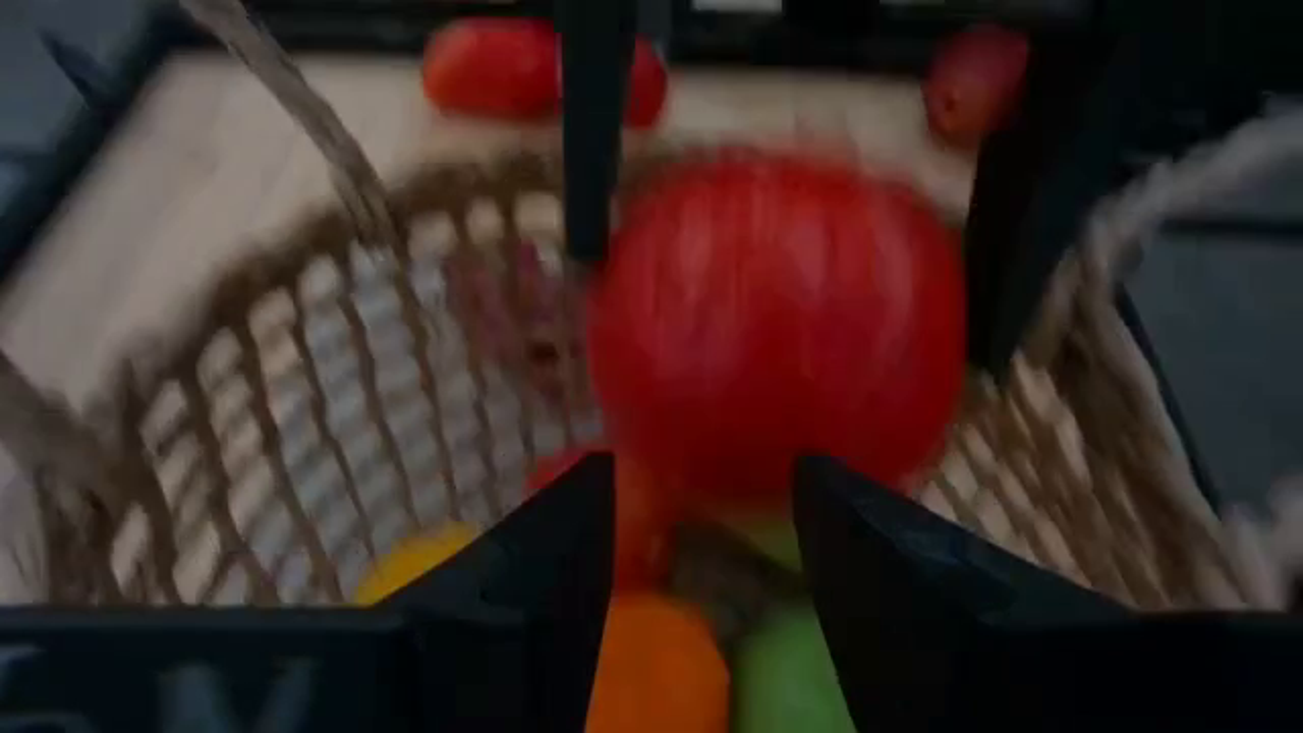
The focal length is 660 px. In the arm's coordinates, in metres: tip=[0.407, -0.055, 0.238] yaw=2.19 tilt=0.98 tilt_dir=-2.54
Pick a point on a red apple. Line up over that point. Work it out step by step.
Red apple: pixel (774, 324)
Where the gripper would land: (675, 693)
Error right in the image ≈ 0.011 m
Error up in the image ≈ 0.027 m
Image right, in the arm's axes = (cos(yaw), sin(yaw)) = (cos(2.19), sin(2.19)) = (-0.580, 0.814)
Image up, in the arm's axes = (-sin(yaw), cos(yaw)) = (-0.814, -0.580)
Move = error right × image right + error up × image up = 0.011 × (-0.580, 0.814) + 0.027 × (-0.814, -0.580) = (-0.028, -0.007) m
Goal = tip + move = (0.407, -0.055) + (-0.028, -0.007) = (0.379, -0.062) m
Distance to move = √((-0.028)² + (-0.007)²) = 0.029 m
Lined up to begin with (within 0.02 m)? 0.029 ≥ 0.02, so no
